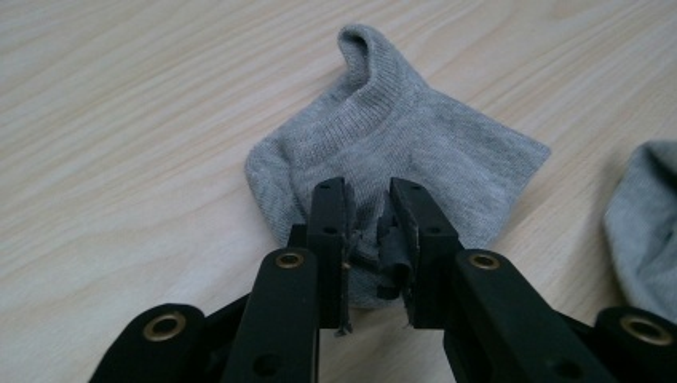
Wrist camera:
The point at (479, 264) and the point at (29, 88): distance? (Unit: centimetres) Straight-line distance, the point at (479, 264) to the point at (29, 88): 18.5 cm.
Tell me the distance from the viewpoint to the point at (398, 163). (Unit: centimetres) The point at (398, 163) sits 10.8 cm from the camera.
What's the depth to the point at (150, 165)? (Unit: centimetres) The point at (150, 165) sits 12.9 cm from the camera.
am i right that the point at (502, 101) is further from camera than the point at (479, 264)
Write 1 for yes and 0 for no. 1
